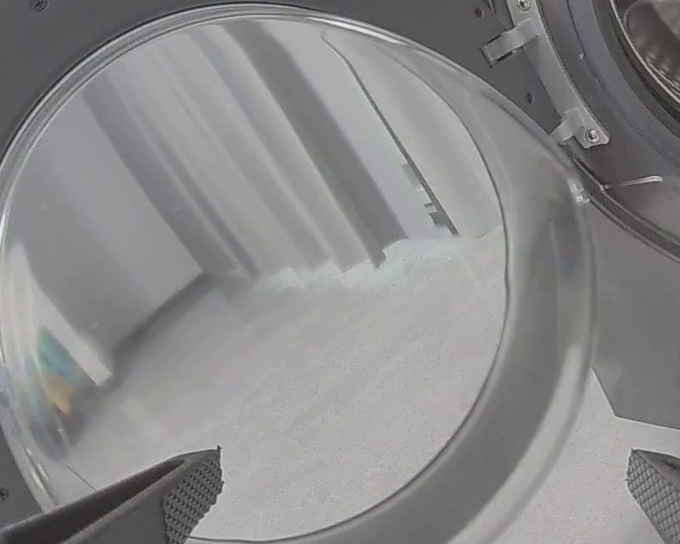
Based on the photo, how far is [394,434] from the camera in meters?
0.816

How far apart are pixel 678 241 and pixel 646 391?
0.226m

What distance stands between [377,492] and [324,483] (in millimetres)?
141

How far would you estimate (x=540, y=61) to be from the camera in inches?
10.97

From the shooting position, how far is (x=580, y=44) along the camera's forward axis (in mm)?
250

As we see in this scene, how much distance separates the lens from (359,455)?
2.723 ft

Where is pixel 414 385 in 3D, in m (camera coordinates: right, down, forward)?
(0.151, 0.239, 0.903)

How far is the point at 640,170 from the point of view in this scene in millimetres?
277

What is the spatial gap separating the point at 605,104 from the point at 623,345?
0.873ft

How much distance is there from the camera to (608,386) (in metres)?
0.468

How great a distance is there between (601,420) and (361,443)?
1.547 ft

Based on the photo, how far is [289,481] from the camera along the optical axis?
2.921 feet

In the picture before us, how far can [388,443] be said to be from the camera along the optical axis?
806 mm

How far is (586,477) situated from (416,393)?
0.422 metres

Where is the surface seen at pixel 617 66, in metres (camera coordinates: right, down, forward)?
(0.190, -0.143, 0.246)

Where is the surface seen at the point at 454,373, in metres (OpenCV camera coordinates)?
(0.224, 0.205, 0.847)

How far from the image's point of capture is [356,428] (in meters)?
0.908
